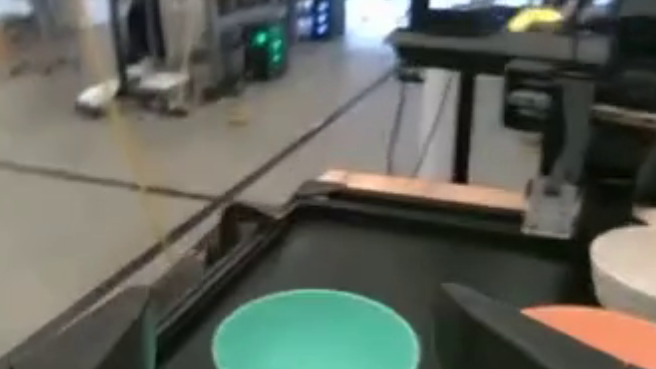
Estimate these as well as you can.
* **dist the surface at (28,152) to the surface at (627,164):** 13 feet
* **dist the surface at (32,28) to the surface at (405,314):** 19 feet
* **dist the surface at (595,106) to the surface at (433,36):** 3 feet
